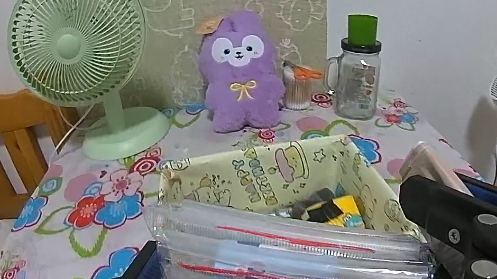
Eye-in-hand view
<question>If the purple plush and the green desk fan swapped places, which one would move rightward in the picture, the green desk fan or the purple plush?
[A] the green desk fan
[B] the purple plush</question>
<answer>A</answer>
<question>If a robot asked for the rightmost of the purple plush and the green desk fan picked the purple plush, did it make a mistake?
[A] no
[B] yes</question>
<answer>A</answer>
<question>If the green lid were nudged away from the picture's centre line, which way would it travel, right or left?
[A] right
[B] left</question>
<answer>A</answer>
